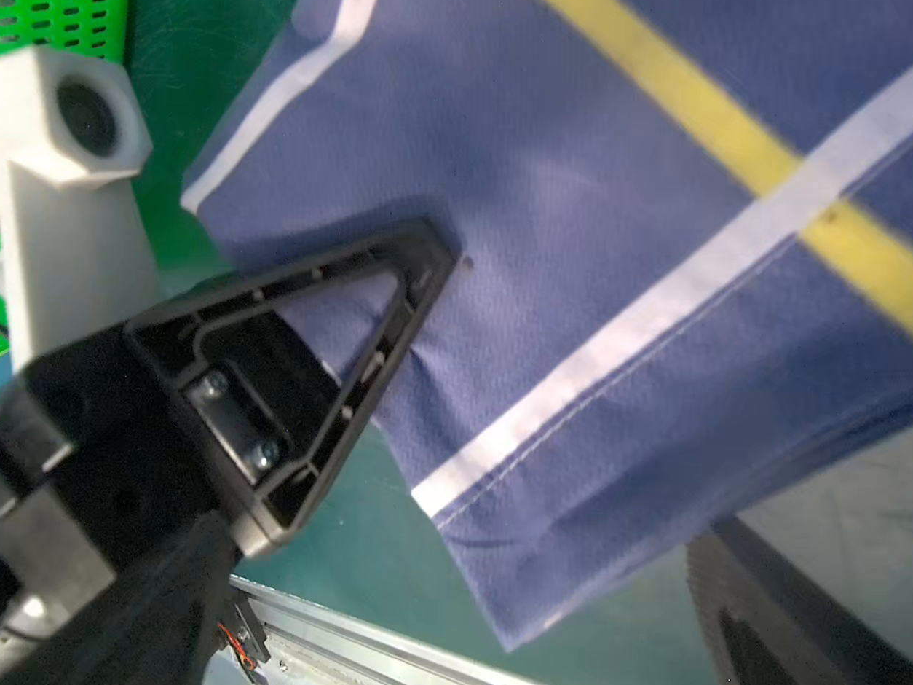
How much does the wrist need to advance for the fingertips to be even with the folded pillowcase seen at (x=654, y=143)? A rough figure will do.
2 inches

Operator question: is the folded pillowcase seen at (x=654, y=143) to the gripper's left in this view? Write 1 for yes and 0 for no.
0

